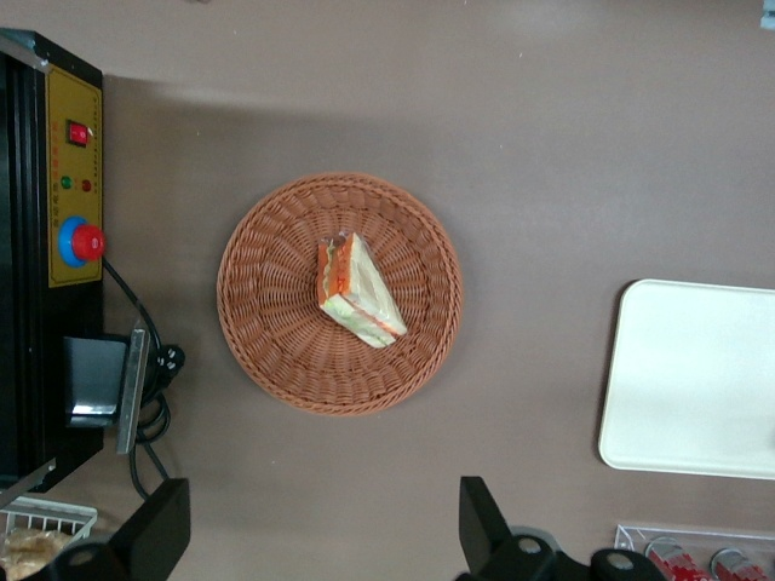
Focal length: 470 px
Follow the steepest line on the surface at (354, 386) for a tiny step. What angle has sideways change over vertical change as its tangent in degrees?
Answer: roughly 40°
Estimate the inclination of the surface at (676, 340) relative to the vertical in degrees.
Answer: roughly 90°
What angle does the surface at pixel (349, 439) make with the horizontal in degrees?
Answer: roughly 0°
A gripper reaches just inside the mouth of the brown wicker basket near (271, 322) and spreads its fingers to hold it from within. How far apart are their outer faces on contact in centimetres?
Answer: roughly 27.2 cm
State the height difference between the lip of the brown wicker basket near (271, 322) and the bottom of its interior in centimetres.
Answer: roughly 4.3 cm
